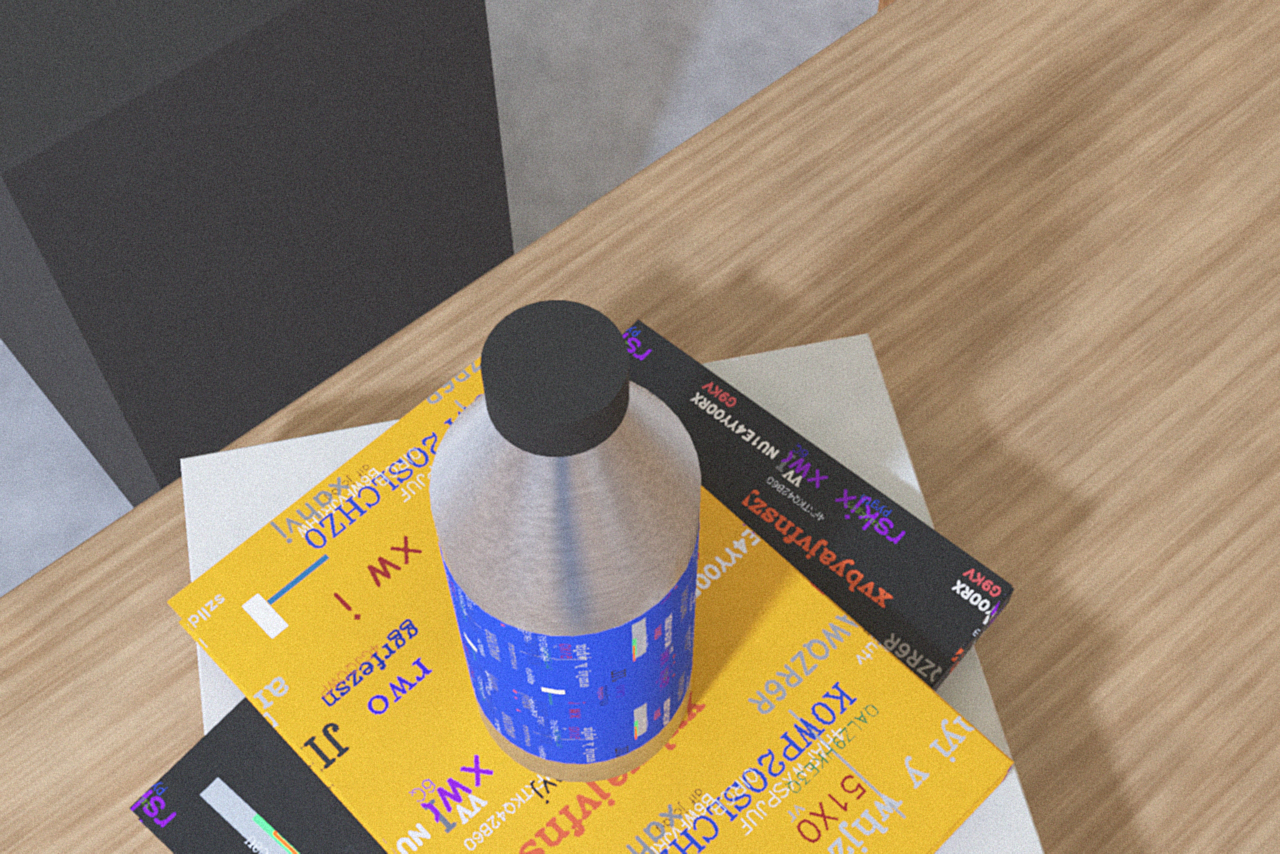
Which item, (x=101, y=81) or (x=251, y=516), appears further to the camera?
(x=101, y=81)

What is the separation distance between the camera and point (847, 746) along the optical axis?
477 mm

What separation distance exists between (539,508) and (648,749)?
0.429 ft

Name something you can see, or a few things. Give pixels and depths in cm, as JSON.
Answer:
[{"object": "bottle", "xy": [570, 546], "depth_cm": 36.5}]

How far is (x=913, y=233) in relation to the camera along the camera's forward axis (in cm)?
66.4

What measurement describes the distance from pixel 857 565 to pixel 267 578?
177 mm

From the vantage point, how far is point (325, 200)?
1.150 meters

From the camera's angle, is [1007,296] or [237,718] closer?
[237,718]

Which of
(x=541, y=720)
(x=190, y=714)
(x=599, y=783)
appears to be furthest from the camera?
(x=190, y=714)

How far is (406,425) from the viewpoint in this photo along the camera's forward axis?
1.742 feet

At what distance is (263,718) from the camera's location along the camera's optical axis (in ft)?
1.635

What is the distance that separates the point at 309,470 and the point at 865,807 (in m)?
0.209

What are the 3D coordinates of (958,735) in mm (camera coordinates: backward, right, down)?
(-478, 89, 86)

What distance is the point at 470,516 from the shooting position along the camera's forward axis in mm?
372

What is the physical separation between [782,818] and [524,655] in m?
0.107

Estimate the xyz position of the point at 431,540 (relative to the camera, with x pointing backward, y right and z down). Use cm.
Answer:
(-51.0, -6.2, 3.4)

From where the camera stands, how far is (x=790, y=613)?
498mm

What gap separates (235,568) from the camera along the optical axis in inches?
19.92
